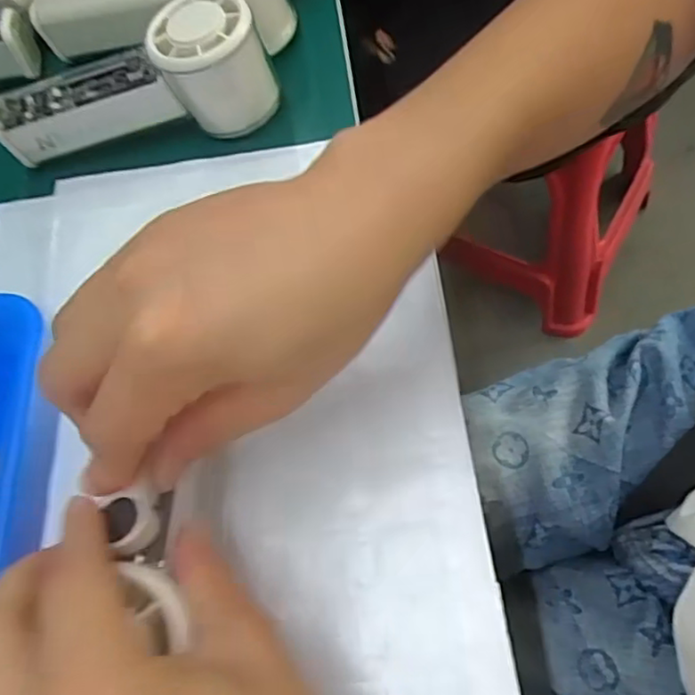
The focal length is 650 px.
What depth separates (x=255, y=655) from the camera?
0.624 ft

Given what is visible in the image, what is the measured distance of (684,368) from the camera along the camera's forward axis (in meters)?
0.41

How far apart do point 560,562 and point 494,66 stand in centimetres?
30.5

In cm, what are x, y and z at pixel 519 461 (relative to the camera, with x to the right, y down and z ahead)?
(10.2, 6.7, 38.4)

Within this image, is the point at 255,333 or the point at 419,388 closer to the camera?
the point at 255,333

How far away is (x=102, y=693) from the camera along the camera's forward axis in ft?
0.53

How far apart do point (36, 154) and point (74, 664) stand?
0.30 m

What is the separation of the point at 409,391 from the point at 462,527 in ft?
0.20

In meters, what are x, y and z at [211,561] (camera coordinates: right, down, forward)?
(-0.045, 0.071, 0.225)

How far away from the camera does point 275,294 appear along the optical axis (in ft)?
0.60

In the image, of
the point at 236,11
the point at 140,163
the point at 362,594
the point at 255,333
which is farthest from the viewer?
the point at 140,163

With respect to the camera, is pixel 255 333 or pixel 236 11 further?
pixel 236 11

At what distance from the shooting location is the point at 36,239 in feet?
1.17

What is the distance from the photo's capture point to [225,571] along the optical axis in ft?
0.72

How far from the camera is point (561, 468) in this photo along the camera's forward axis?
37.5cm

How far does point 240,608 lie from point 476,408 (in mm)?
238

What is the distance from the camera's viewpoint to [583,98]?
9.68 inches

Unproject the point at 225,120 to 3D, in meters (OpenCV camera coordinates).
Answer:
(-0.070, -0.130, 0.367)

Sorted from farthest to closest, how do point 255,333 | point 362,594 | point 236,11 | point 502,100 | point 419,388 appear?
point 236,11 > point 419,388 > point 362,594 > point 502,100 > point 255,333

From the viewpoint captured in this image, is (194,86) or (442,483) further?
(194,86)

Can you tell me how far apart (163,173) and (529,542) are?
0.30 meters

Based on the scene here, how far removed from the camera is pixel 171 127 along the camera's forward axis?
0.37 meters

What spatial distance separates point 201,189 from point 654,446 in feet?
1.00
